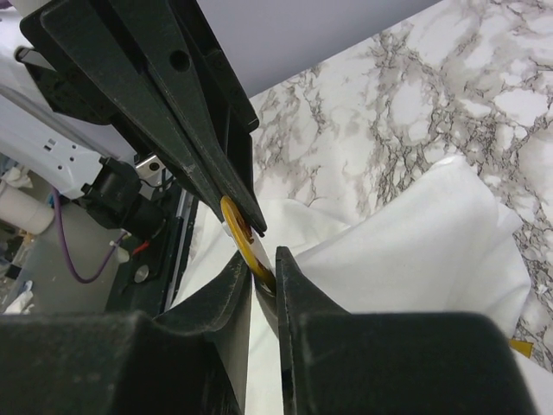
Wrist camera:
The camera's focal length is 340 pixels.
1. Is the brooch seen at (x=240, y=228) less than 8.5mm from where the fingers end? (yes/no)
no
